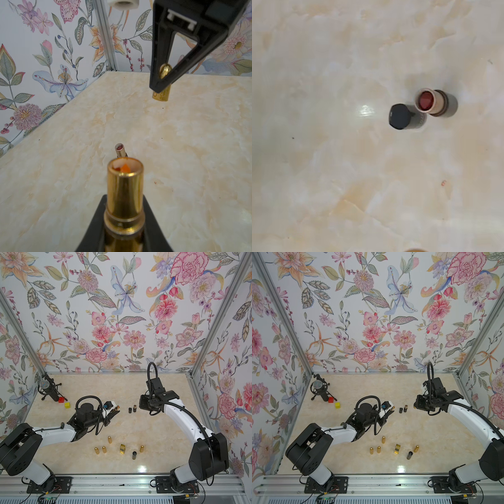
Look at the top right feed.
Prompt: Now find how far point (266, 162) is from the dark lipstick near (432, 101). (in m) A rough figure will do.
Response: 0.24 m

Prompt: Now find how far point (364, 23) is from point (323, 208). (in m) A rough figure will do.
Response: 0.19 m

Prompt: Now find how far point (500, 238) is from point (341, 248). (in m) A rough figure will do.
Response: 0.17 m

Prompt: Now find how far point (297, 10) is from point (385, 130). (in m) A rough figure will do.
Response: 0.17 m

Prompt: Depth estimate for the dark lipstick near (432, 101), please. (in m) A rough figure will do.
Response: 0.20 m

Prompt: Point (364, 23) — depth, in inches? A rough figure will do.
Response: 12 in

